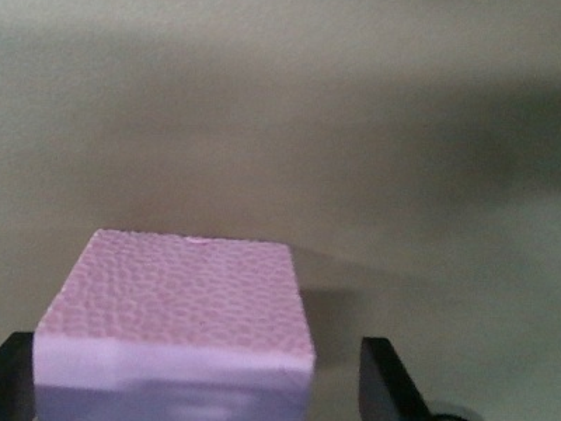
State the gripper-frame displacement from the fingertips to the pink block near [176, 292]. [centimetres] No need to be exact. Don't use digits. left zero centimetres / up three centimetres / back three centimetres
